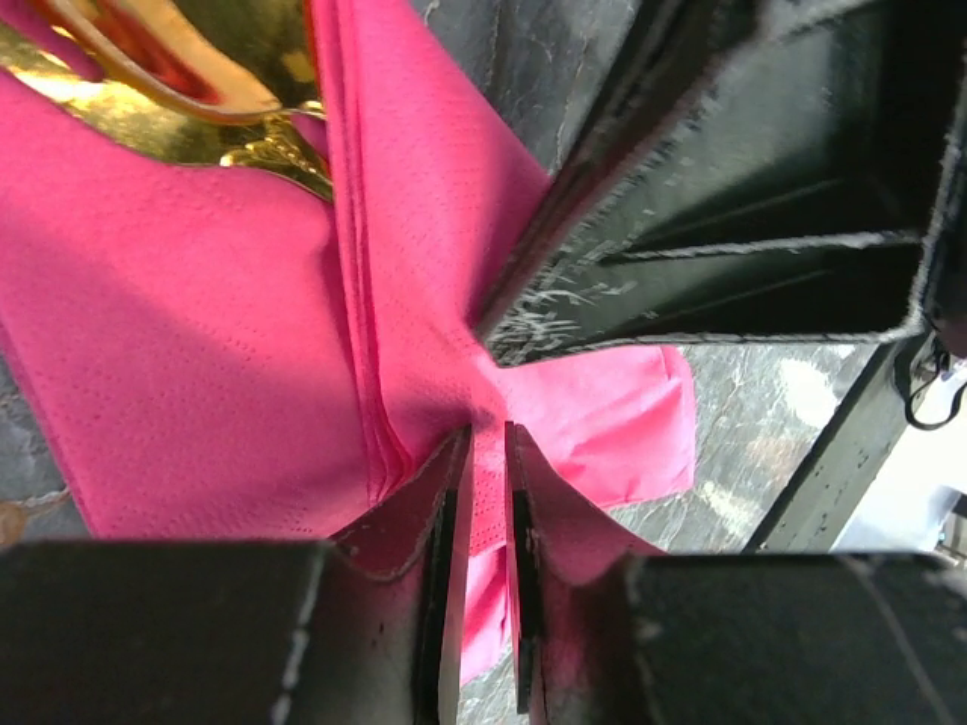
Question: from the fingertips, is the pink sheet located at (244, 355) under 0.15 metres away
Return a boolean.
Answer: true

